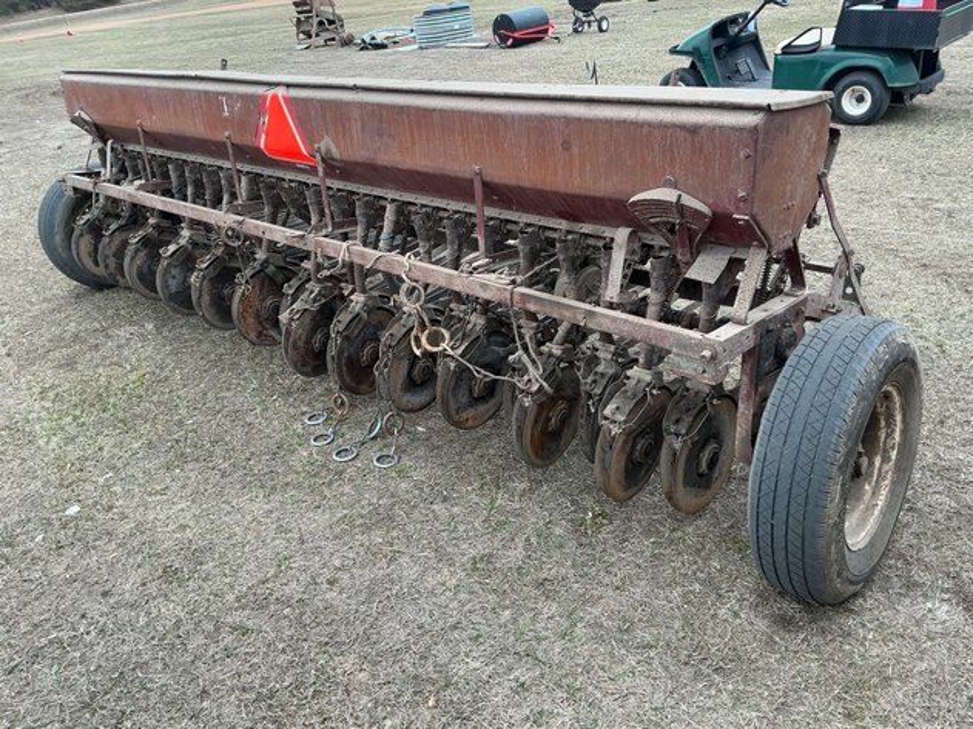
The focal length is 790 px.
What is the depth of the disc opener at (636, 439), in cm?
231.7
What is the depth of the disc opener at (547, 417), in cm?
248.5
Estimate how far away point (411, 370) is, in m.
2.809
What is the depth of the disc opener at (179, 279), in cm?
377.3
